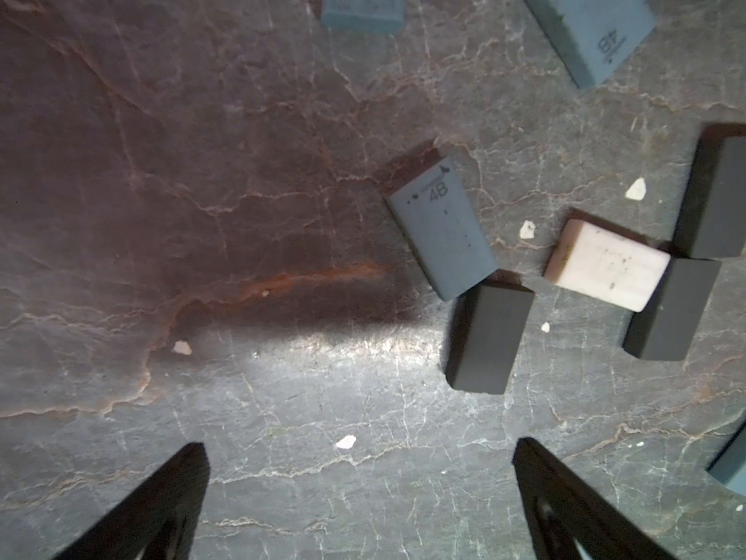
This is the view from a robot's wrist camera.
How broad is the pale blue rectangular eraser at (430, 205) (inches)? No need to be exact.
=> Something like 1 inch.
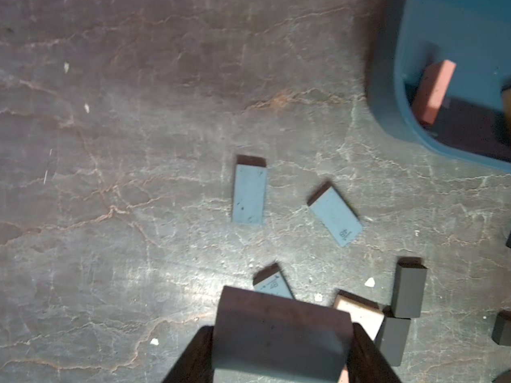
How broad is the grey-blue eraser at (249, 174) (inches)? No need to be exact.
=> Something like 1 inch.
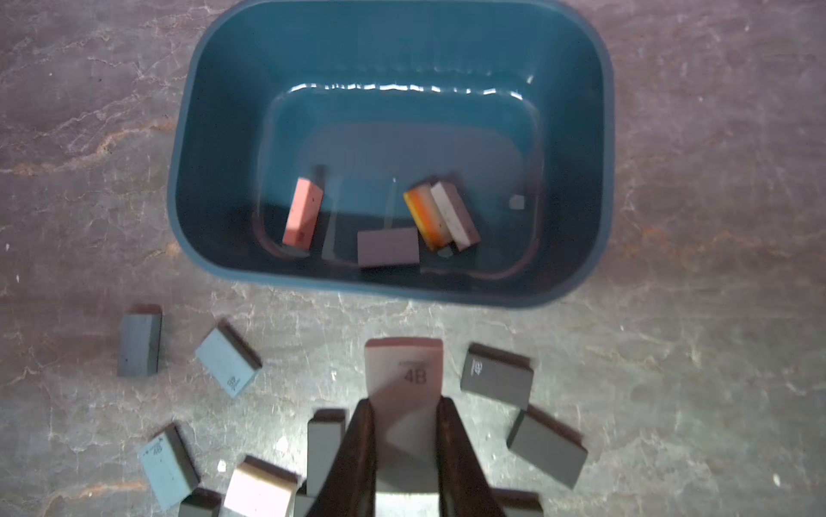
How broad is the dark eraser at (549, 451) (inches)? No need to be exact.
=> Something like 1 inch.
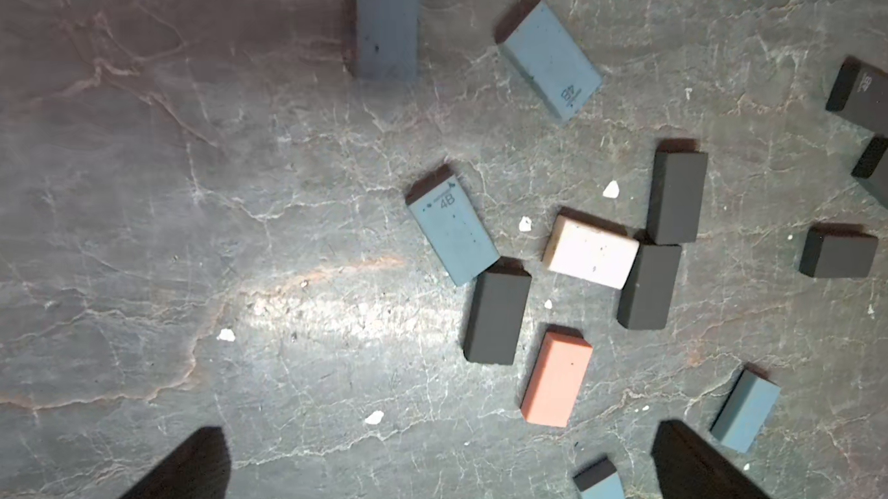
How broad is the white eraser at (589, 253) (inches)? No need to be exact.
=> Something like 1 inch.
